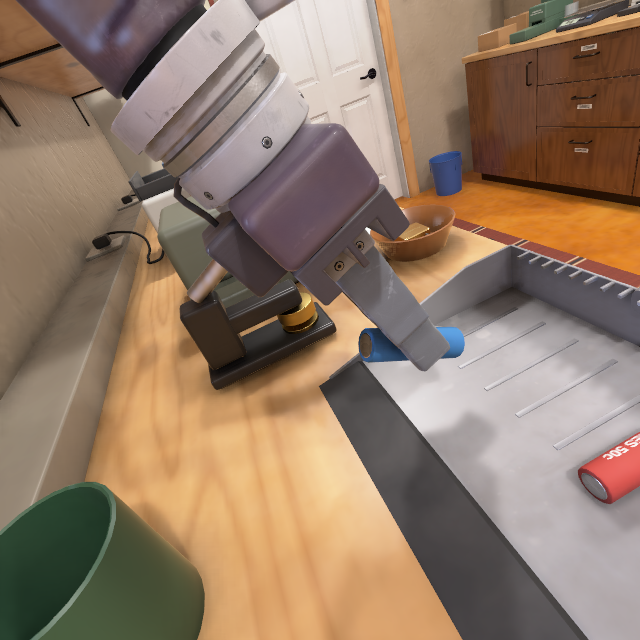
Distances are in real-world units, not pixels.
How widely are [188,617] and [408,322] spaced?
0.20m

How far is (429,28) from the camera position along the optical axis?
2.61 m

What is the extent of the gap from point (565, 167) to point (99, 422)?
8.696 ft

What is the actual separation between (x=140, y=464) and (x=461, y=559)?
270 mm

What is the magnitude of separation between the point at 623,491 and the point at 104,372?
0.50 meters

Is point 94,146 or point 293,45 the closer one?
point 94,146

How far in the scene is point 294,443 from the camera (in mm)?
295

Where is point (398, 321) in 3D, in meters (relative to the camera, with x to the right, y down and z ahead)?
(0.043, 0.001, 0.202)

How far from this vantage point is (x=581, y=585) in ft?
0.56

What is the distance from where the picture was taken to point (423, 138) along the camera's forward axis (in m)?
2.95

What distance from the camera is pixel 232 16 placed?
0.12 m

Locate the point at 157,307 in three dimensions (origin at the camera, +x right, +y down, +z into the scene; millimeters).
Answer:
(-268, -21, 611)

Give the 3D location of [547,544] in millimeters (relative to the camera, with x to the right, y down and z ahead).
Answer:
(115, 114, 188)

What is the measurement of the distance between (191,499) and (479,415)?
0.728 feet

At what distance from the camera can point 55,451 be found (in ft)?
1.03

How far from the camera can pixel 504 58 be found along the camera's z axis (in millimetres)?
2229

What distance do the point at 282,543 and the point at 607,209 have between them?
2536mm

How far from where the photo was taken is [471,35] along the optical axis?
8.947ft

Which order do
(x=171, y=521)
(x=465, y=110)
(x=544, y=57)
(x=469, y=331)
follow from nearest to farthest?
(x=171, y=521) < (x=469, y=331) < (x=544, y=57) < (x=465, y=110)

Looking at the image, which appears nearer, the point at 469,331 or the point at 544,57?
the point at 469,331

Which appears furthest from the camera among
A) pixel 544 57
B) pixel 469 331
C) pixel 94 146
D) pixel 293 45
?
pixel 293 45

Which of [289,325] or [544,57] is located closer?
[289,325]

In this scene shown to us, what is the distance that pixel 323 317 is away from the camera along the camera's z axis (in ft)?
1.31
